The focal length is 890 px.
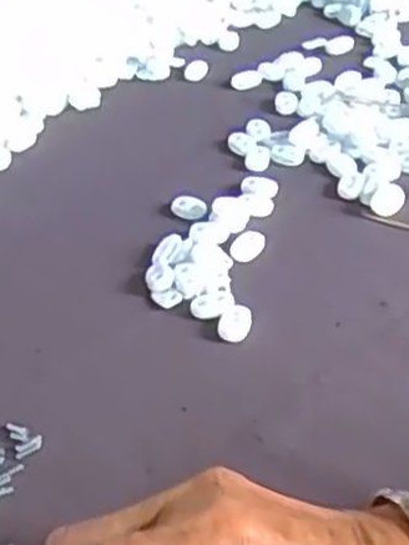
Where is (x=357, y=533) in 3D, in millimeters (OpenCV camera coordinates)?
(50, 85, 288)

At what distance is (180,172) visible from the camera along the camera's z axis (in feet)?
1.894

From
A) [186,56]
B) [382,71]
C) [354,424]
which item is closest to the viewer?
[354,424]

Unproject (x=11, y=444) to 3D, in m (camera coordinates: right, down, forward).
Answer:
(-0.088, 0.079, 0.413)

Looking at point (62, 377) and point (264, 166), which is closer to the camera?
point (62, 377)

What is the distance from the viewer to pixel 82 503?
1.271ft

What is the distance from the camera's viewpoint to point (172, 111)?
636 millimetres

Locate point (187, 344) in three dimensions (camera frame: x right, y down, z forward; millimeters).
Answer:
(-8, 36, 450)

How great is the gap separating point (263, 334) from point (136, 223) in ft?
0.452

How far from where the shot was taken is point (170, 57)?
690mm

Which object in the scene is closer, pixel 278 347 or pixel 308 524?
pixel 308 524

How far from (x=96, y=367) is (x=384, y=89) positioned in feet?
0.966

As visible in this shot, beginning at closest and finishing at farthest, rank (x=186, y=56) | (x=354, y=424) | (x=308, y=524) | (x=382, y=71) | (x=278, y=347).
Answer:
1. (x=308, y=524)
2. (x=354, y=424)
3. (x=278, y=347)
4. (x=382, y=71)
5. (x=186, y=56)

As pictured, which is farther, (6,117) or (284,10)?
(284,10)

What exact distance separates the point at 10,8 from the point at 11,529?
435 mm

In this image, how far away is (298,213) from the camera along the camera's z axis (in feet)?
1.711

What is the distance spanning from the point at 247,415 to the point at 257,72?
317 mm

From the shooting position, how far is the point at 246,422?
0.407 meters

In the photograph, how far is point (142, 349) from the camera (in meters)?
0.447

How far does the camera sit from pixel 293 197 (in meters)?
0.532

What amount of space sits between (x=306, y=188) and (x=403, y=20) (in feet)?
0.751

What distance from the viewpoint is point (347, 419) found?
403 millimetres

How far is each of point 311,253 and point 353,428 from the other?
12.3 centimetres
